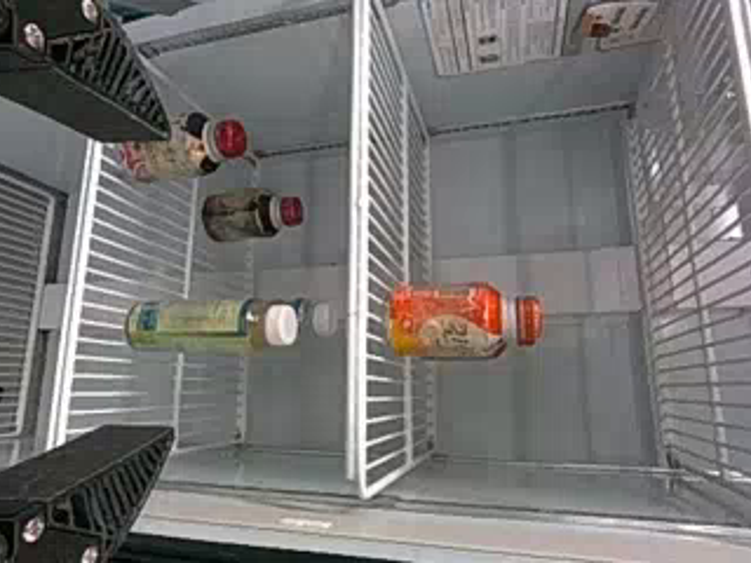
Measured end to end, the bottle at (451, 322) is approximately 12.9 centimetres.
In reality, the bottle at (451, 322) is 6.3 centimetres wide.
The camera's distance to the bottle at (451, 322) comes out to 43.1 centimetres.
